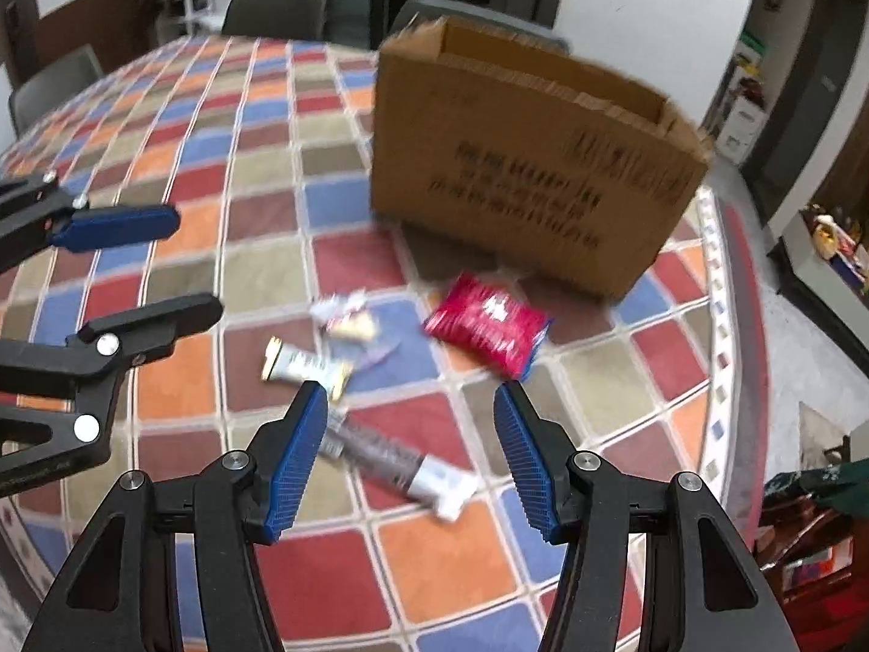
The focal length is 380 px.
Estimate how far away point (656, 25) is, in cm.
75.6
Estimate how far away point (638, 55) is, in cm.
86.5
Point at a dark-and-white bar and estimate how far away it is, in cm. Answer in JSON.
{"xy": [399, 461], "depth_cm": 19.0}
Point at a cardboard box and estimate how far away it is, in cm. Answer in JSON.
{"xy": [527, 160], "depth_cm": 22.2}
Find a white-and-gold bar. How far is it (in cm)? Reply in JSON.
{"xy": [302, 368], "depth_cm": 22.5}
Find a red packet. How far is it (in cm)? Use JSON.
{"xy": [484, 324], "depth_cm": 24.0}
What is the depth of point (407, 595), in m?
0.154
